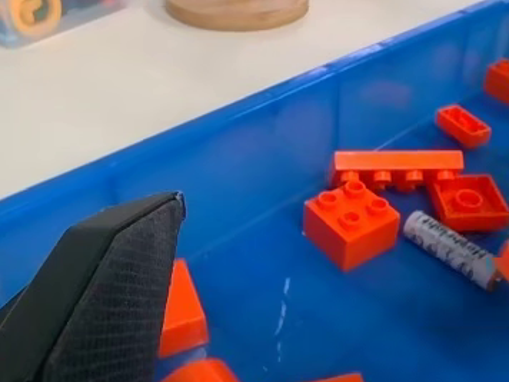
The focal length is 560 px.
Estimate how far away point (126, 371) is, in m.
0.074
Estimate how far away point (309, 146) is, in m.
0.273
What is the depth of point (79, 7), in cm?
44.4
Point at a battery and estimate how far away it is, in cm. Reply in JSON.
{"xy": [452, 248], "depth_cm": 24.2}
